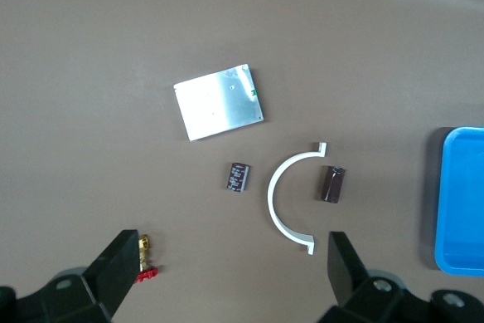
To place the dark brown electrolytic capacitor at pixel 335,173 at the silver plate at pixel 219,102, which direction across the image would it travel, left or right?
left

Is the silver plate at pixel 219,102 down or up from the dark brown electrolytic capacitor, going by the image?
up

